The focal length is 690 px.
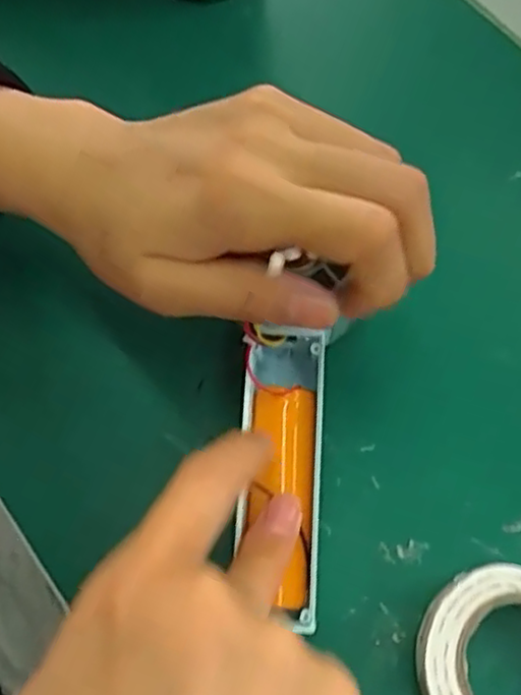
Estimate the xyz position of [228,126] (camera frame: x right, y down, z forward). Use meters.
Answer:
(-0.009, -0.063, 0.203)

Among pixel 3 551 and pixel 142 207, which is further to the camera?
pixel 3 551

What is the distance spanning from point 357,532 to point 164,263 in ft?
0.38

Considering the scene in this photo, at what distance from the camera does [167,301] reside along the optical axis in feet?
0.67

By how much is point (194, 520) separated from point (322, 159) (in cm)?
10.4

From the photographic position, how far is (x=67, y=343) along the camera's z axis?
0.914 feet

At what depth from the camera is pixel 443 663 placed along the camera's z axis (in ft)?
0.67

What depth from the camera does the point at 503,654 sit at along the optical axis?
22.1 cm

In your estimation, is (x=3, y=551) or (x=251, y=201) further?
(x=3, y=551)

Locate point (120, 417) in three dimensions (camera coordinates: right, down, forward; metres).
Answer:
(-0.053, 0.028, 0.267)

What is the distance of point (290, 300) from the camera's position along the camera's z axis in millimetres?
198

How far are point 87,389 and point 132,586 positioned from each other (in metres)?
0.14

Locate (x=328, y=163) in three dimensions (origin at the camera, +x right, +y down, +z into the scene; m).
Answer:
(0.019, -0.050, 0.192)

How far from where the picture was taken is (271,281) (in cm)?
19.6

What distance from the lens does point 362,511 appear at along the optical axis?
0.24m

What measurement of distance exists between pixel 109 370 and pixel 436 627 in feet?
0.50

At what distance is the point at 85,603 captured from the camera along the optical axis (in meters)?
0.15

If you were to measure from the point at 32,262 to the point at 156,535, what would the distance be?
0.576ft

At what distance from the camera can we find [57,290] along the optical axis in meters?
0.29

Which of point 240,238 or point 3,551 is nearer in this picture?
point 240,238

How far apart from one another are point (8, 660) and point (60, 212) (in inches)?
10.80
